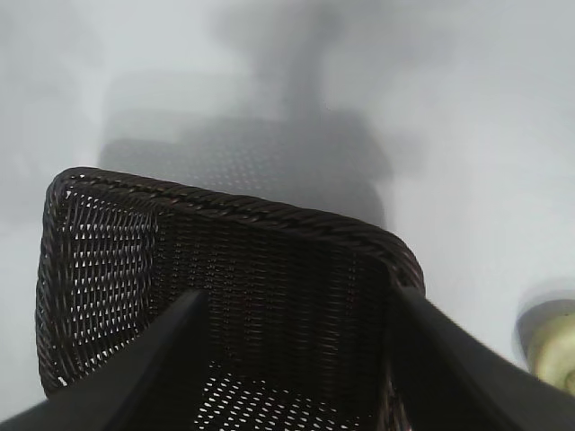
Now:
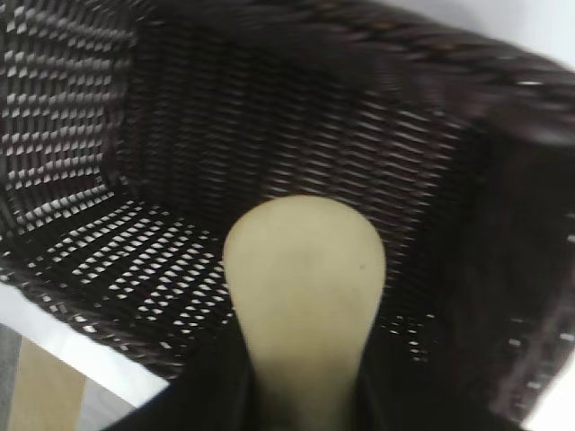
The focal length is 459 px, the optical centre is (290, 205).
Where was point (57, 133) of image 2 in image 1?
[105, 301]
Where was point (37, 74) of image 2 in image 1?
[92, 264]
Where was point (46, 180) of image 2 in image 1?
[99, 335]
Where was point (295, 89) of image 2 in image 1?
[260, 244]
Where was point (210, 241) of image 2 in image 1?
[216, 369]
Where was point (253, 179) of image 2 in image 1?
[242, 312]
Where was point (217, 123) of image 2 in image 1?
[213, 275]
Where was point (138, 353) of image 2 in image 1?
out of view
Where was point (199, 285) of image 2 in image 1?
[207, 403]
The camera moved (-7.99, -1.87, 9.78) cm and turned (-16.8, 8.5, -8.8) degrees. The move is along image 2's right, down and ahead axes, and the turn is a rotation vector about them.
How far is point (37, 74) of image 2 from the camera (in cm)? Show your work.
In image 1: (92, 264)
Lens distortion: small
Corrected for the turn = (92, 264) rotated by (16.8, -8.5, 8.8) degrees = (4, 88)
Disparity in x = 4 - 37 = -33 px
Pixels from centre = 4 - 290 = -286 px
Depth = (focal length * move right - pixels from centre * move ahead) / disparity = (459 * (-7.99) - (-286) * 9.78) / (-33) = (-3667.41 - (-2797.08)) / (-33) = -870.33 / (-33) = 26.4 cm
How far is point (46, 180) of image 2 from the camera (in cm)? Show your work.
In image 1: (99, 335)
Lens distortion: small
Corrected for the turn = (99, 335) rotated by (16.8, -8.5, 8.8) degrees = (12, 165)
Disparity in x = 12 - 46 = -34 px
Pixels from centre = 12 - 290 = -278 px
Depth = (focal length * move right - pixels from centre * move ahead) / disparity = (459 * (-7.99) - (-278) * 9.78) / (-34) = (-3667.41 - (-2718.84)) / (-34) = -948.57 / (-34) = 27.9 cm
